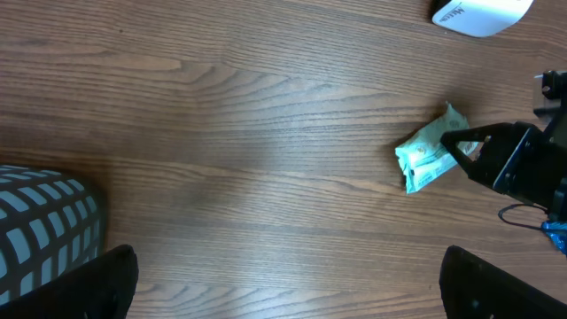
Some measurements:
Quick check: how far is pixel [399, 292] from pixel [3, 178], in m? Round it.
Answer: 0.48m
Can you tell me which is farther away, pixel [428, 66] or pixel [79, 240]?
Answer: Pixel [428, 66]
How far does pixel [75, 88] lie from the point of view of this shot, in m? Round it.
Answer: 0.33m
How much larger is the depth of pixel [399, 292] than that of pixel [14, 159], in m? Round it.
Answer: 0.09m
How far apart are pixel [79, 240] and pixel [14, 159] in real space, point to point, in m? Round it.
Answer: 0.16m
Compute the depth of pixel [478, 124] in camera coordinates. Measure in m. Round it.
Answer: 0.41m
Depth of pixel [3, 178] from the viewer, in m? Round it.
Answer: 0.24m
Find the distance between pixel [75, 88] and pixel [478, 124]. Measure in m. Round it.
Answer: 0.52m
